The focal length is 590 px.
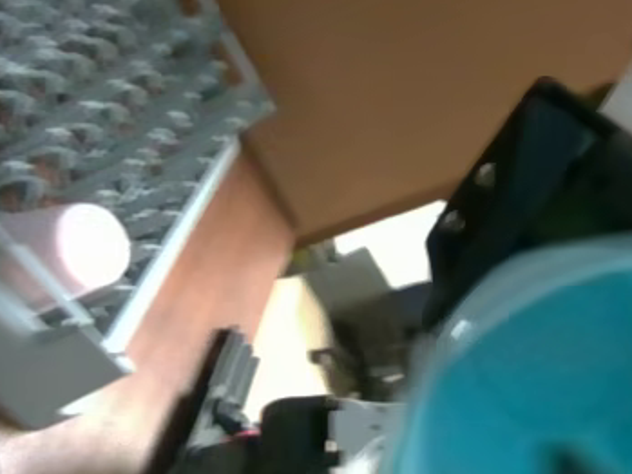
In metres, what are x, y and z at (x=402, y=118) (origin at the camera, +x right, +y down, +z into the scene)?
(0.130, -0.175, 0.869)

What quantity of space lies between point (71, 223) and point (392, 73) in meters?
0.547

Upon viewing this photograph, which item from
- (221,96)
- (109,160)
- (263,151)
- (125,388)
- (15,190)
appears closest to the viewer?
(15,190)

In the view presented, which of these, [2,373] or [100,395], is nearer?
[2,373]

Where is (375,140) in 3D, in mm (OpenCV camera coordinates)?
(93, -147, 898)

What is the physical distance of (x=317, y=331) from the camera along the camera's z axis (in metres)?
2.809

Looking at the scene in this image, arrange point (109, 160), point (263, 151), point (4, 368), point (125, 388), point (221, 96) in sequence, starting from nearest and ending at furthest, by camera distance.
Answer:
point (4, 368) < point (125, 388) < point (109, 160) < point (221, 96) < point (263, 151)

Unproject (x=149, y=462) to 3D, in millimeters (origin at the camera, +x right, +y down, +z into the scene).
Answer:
(-145, 198, 529)

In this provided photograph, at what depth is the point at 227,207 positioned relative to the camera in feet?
2.665

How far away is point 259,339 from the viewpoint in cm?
76.5

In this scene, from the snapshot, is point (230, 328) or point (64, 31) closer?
point (64, 31)

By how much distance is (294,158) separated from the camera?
0.927 meters

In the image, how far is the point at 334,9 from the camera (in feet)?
2.590

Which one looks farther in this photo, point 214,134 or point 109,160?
point 214,134

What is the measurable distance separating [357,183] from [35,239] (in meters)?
0.610

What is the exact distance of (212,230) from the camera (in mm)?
758

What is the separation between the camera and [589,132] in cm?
17.1

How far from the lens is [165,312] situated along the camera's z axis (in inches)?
24.52

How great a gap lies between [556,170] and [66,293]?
0.316m

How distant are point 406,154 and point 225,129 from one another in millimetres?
301

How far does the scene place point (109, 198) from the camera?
1.904 ft

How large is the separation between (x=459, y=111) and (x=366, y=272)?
1.964 meters

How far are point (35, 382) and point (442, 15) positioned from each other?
639 millimetres
